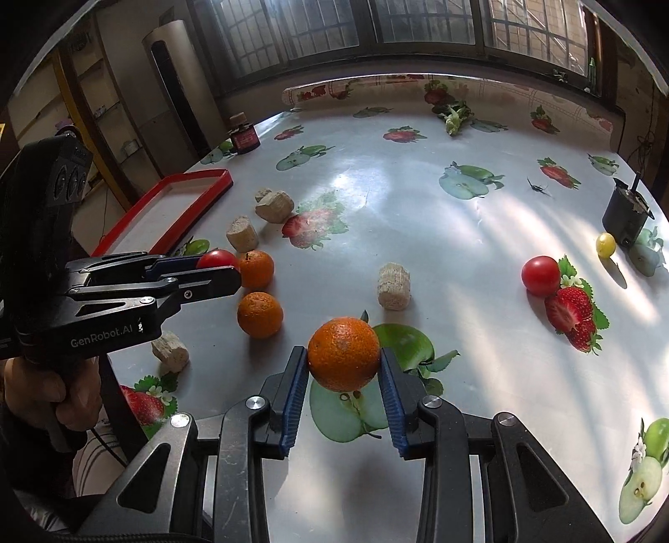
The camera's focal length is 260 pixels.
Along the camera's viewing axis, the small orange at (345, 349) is 10.9 cm out.
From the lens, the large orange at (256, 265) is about 20.8 cm away.
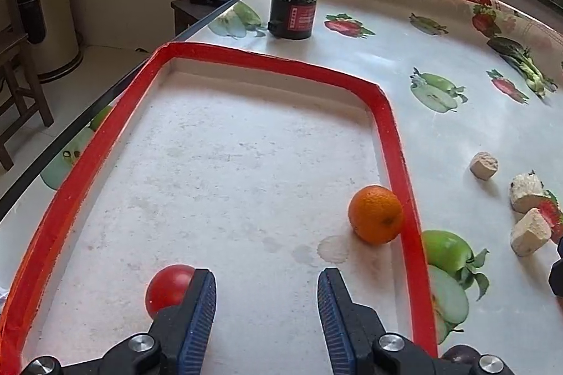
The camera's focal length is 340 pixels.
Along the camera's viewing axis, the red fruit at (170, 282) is 14.0 cm out.
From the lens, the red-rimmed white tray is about 24.0 cm away.
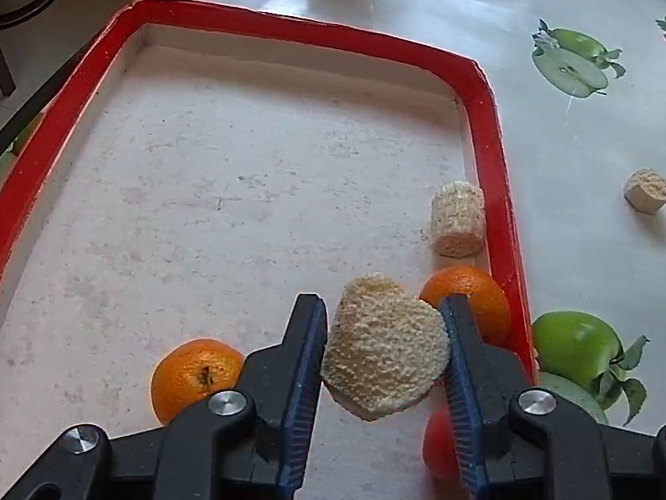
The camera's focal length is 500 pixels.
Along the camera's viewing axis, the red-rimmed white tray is 22.5 cm out.
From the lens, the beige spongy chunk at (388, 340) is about 10.2 cm away.
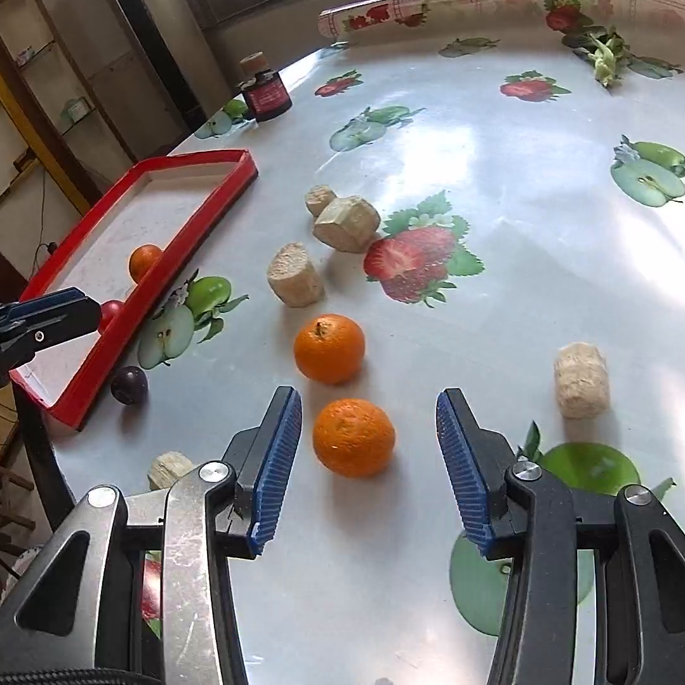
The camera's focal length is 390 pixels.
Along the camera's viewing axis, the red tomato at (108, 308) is 25.6 cm out.
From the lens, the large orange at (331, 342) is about 18.3 cm away.
